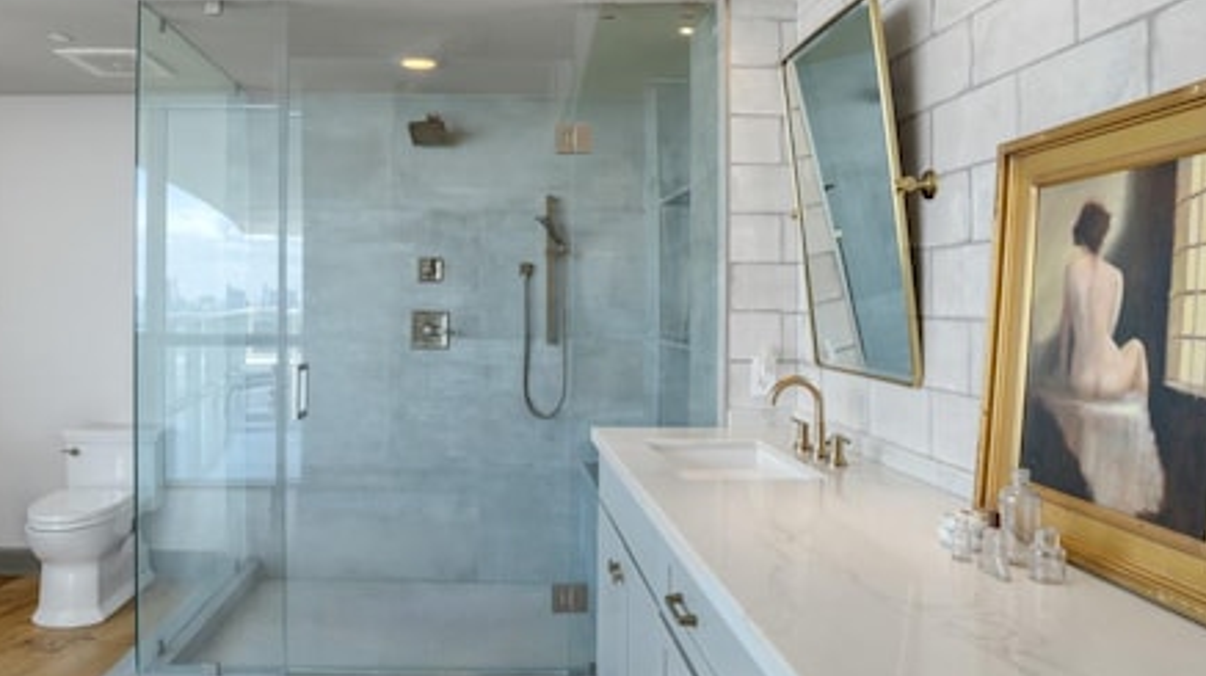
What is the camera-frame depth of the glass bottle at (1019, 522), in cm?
117.8
